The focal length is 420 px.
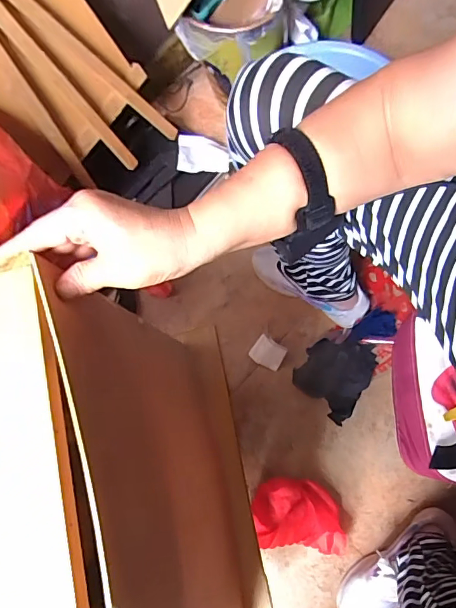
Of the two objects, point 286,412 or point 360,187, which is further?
point 286,412

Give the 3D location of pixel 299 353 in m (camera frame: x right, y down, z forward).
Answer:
(0.148, 0.107, 0.828)

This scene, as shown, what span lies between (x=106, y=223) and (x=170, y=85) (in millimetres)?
888

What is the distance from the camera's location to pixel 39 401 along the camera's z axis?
340mm

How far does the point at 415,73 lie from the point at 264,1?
637mm

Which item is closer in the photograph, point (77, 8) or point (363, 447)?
point (363, 447)

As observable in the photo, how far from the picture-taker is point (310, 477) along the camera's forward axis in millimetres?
744

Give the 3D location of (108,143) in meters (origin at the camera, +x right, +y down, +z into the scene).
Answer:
(-0.202, -0.279, 0.965)

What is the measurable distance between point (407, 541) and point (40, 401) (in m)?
0.570

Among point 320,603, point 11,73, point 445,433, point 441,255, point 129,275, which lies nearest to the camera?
point 129,275

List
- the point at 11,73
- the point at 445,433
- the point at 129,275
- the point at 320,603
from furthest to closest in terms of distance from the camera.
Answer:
the point at 11,73, the point at 320,603, the point at 445,433, the point at 129,275

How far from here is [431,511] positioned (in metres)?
0.648

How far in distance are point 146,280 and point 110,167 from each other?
0.680m

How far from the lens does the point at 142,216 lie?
0.351 m

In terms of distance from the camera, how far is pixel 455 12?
1.098 m

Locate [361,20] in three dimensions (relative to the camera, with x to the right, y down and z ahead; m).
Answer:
(0.356, -0.675, 1.178)

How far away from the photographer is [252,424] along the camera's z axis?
809mm

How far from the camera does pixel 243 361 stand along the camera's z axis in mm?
857

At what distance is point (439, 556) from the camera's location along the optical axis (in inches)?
20.16

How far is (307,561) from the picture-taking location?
68.4 cm

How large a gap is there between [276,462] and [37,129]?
71.1cm

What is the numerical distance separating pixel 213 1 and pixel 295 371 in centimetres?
64.2
